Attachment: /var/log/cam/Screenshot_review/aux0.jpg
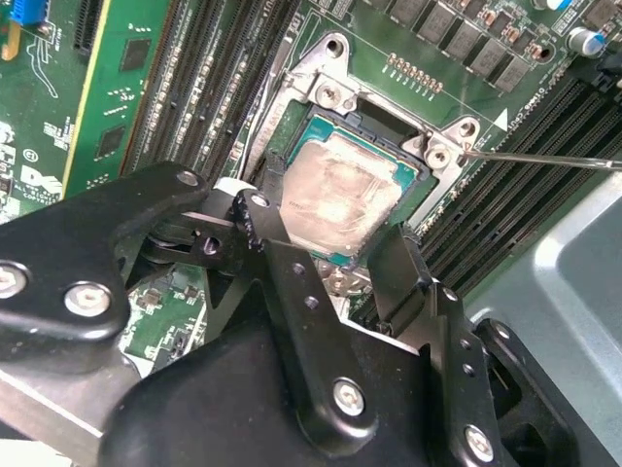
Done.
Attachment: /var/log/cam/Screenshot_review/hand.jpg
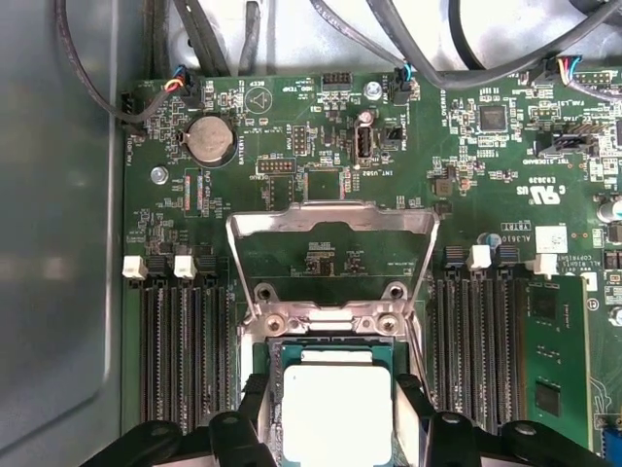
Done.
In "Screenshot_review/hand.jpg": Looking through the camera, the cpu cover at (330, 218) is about 16.6 centimetres away.
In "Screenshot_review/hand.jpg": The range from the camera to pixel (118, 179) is 16.8 centimetres.
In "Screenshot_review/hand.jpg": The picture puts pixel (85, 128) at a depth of 14.8 centimetres.
